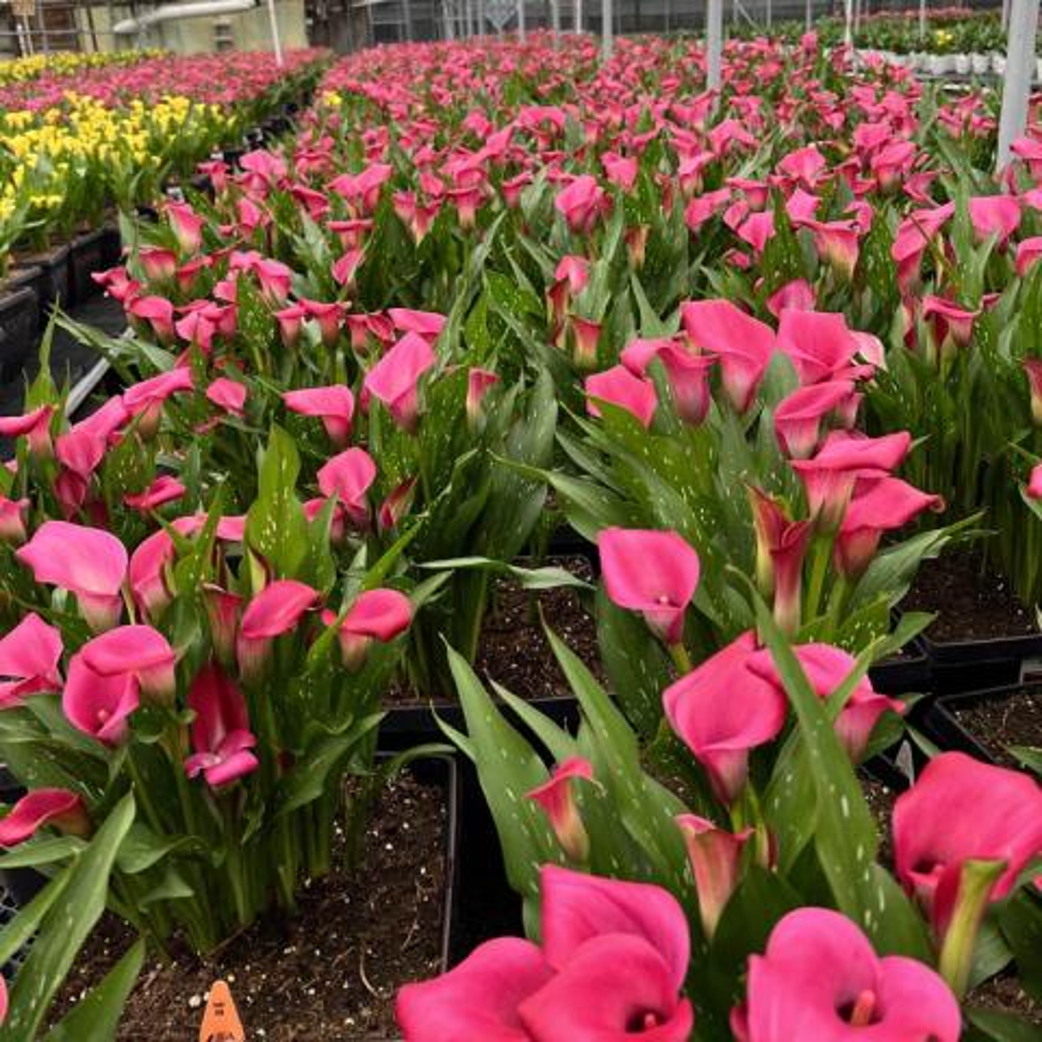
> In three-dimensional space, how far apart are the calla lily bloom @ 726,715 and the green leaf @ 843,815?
7.7 cm
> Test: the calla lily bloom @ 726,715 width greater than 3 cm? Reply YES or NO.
YES
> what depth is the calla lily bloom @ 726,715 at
92.4 cm
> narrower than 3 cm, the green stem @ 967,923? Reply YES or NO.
YES
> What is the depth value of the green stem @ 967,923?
83.2 cm
